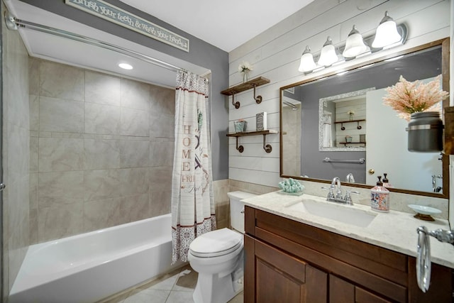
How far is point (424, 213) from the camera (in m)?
0.962
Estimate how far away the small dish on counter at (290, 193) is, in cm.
148.4
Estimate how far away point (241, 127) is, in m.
1.973
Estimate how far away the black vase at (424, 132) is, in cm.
73.2
